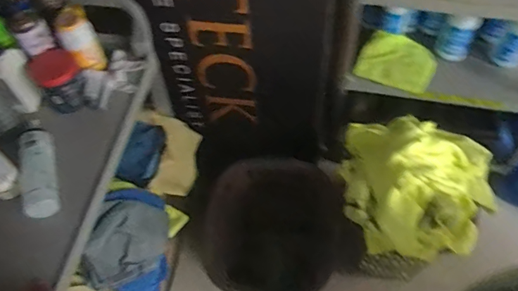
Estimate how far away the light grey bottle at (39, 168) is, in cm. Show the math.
Opposite edges: (32, 119), (42, 218)
Physical size ≈ 19.2 cm
Apparent size = √((42 − 32)² + (218 − 119)²) = 100 px
Focal length ≈ 440 px
Depth = focal length × physical size / apparent size = 440 × 19.2 / 100 = 84.5 cm
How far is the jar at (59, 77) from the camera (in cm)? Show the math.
Opposite edges: (41, 53), (80, 108)
Physical size ≈ 14.5 cm
Apparent size = √((80 − 41)² + (108 − 53)²) = 67 px
Depth = focal length × physical size / apparent size = 440 × 14.5 / 67 = 95.2 cm
